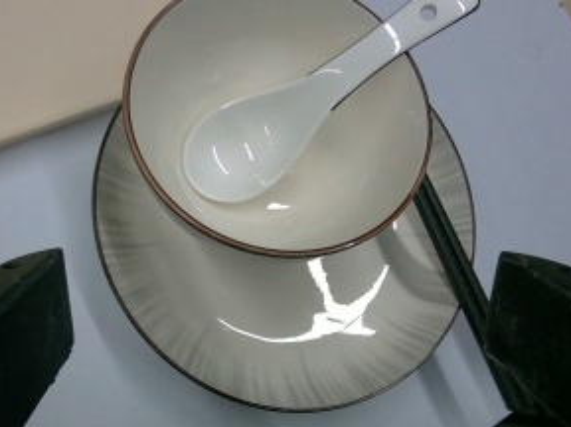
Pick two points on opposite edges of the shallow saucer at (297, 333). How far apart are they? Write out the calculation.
Actual size ≈ 16.0 cm
Edge pixels: (95, 232), (441, 339)
Apparent size = √((441 − 95)² + (339 − 232)²) = 362 px
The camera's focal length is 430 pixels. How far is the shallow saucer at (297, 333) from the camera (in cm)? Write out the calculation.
Distance = focal length × actual size ÷ apparent size = 430 × 16.0 ÷ 362 = 19.0 cm
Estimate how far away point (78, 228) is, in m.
0.203
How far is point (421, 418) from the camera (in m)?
0.219
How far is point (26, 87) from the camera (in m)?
0.209
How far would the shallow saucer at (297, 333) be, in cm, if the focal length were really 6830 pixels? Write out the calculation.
Distance = focal length × actual size ÷ apparent size = 6830 × 16.0 ÷ 362 = 301.9 cm
